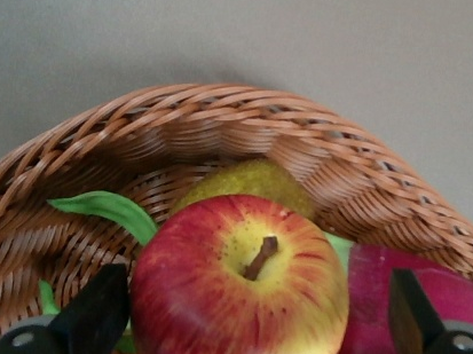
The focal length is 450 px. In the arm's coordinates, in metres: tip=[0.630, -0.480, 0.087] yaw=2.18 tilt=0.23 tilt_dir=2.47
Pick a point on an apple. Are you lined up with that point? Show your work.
Apple: pixel (239, 298)
Going straight down, the gripper lands at: (259, 292)
Offset right in the picture ≈ -0.011 m
Offset up in the picture ≈ 0.012 m
Picture right, in the arm's axes = (cos(yaw), sin(yaw)) = (cos(2.18), sin(2.18)) = (-0.572, 0.820)
Picture up, in the arm's axes = (-sin(yaw), cos(yaw)) = (-0.820, -0.572)
Move = offset right * picture right + offset up * picture up = -0.011 * (-0.572, 0.820) + 0.012 * (-0.820, -0.572) = (-0.004, -0.016) m
Target = tip + move = (0.630, -0.480) + (-0.004, -0.016) = (0.626, -0.496) m
Length of the move = sqrt((-0.004)^2 + (-0.016)^2) = 0.016 m
Lined up (within 0.02 m)? 0.016 < 0.02, so yes
